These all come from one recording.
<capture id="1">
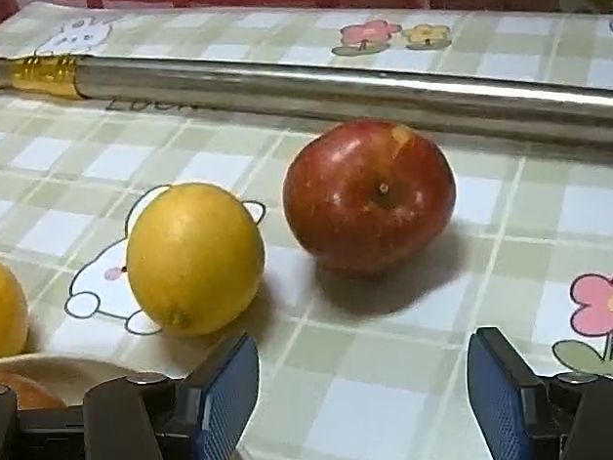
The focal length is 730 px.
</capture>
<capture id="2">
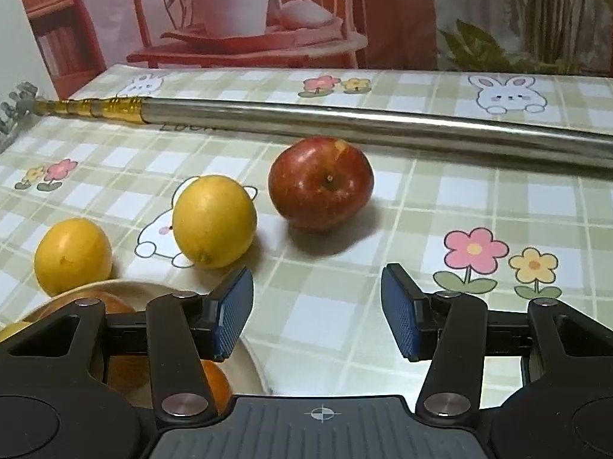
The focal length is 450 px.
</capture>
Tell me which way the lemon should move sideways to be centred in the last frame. right
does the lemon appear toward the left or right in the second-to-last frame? left
